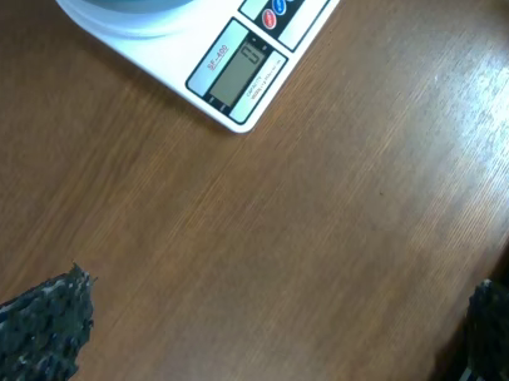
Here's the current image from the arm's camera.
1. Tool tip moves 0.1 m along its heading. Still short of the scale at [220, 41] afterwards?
yes
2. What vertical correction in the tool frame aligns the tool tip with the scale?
up by 0.012 m
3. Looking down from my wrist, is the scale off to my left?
yes
